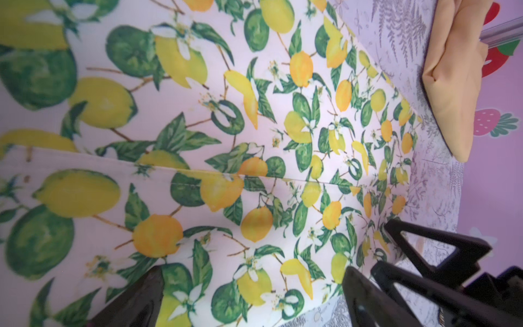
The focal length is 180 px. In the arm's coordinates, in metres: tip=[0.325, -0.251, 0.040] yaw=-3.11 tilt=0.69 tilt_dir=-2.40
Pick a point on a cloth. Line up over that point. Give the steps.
Cloth: at (456, 53)
Spot straight below the gripper: (230, 254)
Gap right in the picture ≈ 0.325 m
Gap up in the picture ≈ 0.195 m
Picture right, in the arm's axes = (cos(yaw), sin(yaw)) = (cos(-3.11), sin(-3.11)) = (-1.000, -0.032)
Picture up, in the arm's axes = (-sin(yaw), cos(yaw)) = (0.032, -1.000)
Move = gap right × picture right + gap up × picture up = 0.325 × (-1.000, -0.032) + 0.195 × (0.032, -1.000) = (-0.319, -0.205) m
New position = tip + move = (0.325, -0.251) + (-0.319, -0.205) = (0.006, -0.456) m
Length of the move = √((-0.319)² + (-0.205)²) = 0.379 m
Lined up to begin with (within 0.02 m)? 0.379 ≥ 0.02, so no
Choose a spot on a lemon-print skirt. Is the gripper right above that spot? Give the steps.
Lemon-print skirt: at (207, 144)
Spot straight below the gripper: (230, 254)
Gap right in the picture ≈ -0.014 m
Gap up in the picture ≈ 0.064 m
Picture right, in the arm's axes = (cos(yaw), sin(yaw)) = (cos(-3.11), sin(-3.11)) = (-1.000, -0.032)
Picture up, in the arm's axes = (-sin(yaw), cos(yaw)) = (0.032, -1.000)
Move = gap right × picture right + gap up × picture up = -0.014 × (-1.000, -0.032) + 0.064 × (0.032, -1.000) = (0.016, -0.064) m
New position = tip + move = (0.325, -0.251) + (0.016, -0.064) = (0.341, -0.315) m
Length of the move = √(0.016² + (-0.064)²) = 0.066 m
Lined up (within 0.02 m)? 0.066 ≥ 0.02, so no
